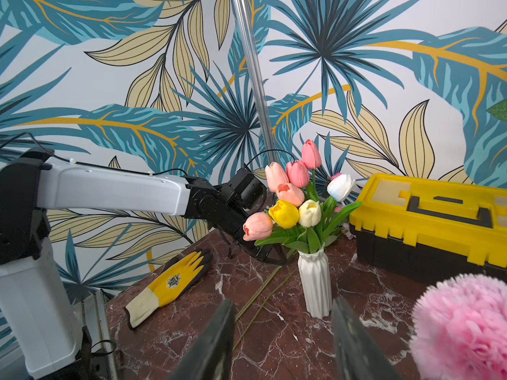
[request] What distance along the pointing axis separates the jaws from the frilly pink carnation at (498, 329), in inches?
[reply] 0.3
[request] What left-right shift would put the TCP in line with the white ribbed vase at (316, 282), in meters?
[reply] 0.063 right
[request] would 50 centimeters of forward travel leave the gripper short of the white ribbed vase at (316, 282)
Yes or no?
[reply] No.
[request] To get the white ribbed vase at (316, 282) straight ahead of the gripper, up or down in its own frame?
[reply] down
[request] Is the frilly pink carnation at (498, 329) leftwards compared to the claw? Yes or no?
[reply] No.
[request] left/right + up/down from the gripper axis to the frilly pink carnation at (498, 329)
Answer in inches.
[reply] 4.4 right / 0.9 down
